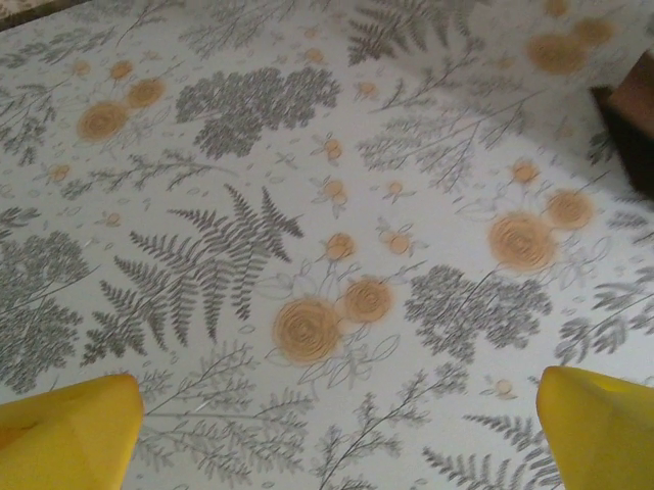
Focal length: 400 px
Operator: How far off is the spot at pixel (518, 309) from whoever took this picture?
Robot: 0.238 m.
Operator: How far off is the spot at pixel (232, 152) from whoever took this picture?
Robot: 0.298 m.
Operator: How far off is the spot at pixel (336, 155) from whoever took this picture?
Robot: 0.290 m.
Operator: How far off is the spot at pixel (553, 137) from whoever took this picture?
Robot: 0.285 m.
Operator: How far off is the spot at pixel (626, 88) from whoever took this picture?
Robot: 0.247 m.
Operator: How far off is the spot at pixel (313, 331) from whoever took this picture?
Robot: 0.241 m.
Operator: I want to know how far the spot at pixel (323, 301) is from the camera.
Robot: 0.248 m.
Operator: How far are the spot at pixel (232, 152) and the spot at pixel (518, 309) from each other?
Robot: 0.224 m.
